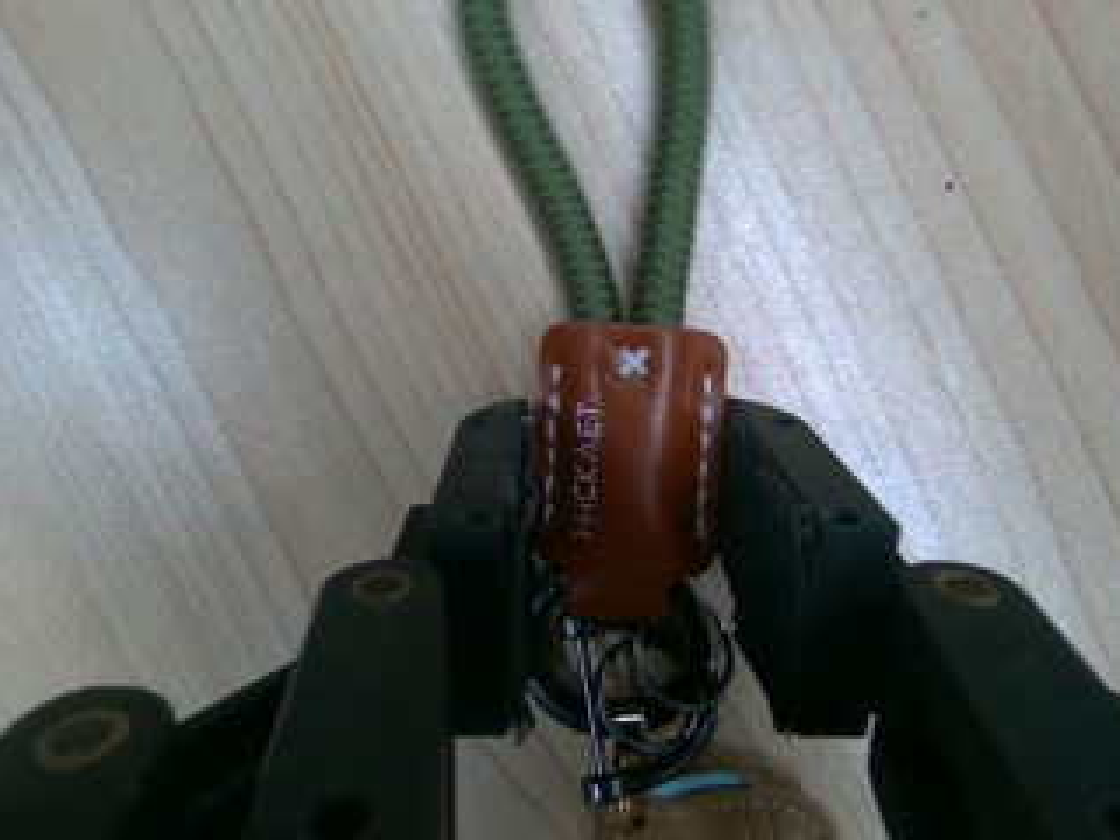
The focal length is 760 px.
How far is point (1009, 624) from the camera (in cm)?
6.2
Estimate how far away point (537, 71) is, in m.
0.107
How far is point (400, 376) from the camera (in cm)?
11.0
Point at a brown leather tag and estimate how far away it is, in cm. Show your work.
Location: (628, 411)
Endpoints: (620, 617), (634, 327)
Apparent size = sqrt((634 - 620)^2 + (617 - 327)^2) = 290 px
True size ≈ 3.2 cm
Distance = focal length * true size / apparent size = 760 * 3.2 / 290 = 8.4 cm
